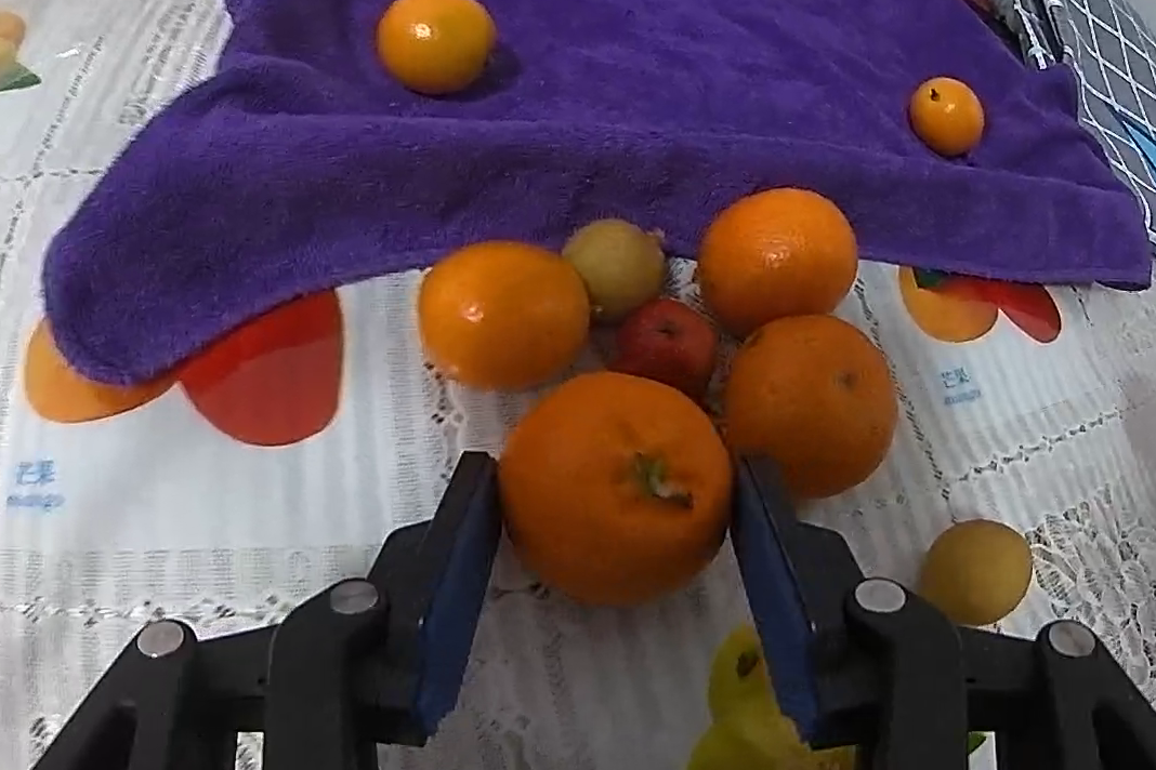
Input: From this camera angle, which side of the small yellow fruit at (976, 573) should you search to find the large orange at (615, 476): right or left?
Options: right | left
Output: left
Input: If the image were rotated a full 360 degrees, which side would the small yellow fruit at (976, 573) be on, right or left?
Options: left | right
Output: right
